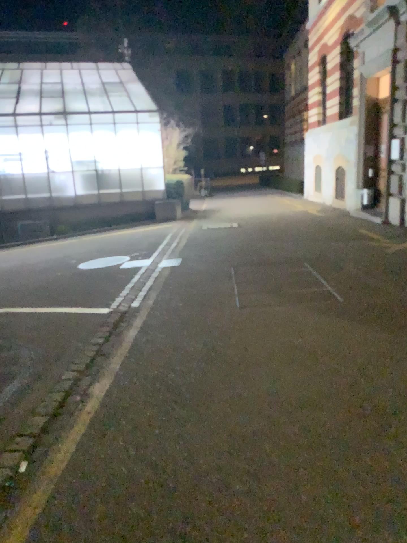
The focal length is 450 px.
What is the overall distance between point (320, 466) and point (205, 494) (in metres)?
0.59

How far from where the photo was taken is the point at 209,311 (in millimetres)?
4898

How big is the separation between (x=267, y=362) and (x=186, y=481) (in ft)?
4.77

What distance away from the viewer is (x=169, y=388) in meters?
3.22

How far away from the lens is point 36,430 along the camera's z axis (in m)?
2.79

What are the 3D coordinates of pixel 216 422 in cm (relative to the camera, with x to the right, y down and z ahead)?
(8, 95, 272)

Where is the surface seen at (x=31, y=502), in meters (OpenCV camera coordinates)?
(-0.82, 1.14, 2.14)

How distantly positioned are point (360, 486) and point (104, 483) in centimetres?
125

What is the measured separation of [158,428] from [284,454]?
0.77m

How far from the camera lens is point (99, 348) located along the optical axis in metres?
4.12

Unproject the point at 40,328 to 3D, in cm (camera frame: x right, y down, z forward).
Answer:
(-168, 66, 463)

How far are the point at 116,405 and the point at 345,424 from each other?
4.87ft

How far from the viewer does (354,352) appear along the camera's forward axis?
3.56 meters

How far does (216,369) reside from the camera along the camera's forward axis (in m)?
3.48

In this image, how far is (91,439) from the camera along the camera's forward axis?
2.66 m

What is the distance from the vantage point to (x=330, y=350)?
364cm

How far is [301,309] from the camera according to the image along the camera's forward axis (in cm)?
468
